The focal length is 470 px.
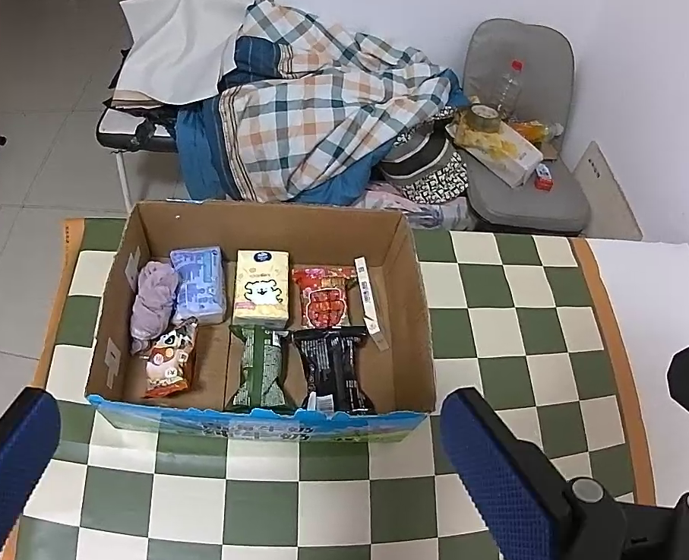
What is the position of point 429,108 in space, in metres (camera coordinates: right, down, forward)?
(0.232, -0.432, 1.132)

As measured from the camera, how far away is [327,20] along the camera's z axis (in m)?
1.171

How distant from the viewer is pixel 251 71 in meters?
1.074

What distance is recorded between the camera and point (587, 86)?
1247 mm

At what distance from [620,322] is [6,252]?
1760 mm

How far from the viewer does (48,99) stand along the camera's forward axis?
70.14 inches

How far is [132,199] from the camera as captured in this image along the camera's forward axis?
1.532 meters

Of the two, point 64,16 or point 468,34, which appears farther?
point 64,16

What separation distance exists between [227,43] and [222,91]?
0.552ft

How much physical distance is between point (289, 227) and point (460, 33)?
3.283ft

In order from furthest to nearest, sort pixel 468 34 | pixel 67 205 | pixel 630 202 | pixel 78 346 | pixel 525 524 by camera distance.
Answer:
pixel 67 205, pixel 468 34, pixel 630 202, pixel 78 346, pixel 525 524

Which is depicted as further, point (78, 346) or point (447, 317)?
point (447, 317)

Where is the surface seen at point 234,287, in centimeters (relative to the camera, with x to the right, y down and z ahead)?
(-13.9, 1.0, 58.2)

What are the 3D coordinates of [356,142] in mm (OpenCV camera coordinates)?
(36, -331, 1101)

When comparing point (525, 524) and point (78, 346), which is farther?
point (78, 346)

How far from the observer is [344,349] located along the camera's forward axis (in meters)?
0.513

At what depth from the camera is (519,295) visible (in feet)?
2.202

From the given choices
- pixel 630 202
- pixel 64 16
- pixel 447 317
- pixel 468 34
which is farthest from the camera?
pixel 64 16

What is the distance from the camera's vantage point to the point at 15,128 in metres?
1.648

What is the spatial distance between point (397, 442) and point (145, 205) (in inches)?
16.14

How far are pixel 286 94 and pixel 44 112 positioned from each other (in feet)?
4.678

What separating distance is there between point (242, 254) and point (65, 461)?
13.07 inches

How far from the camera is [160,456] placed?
0.462 meters
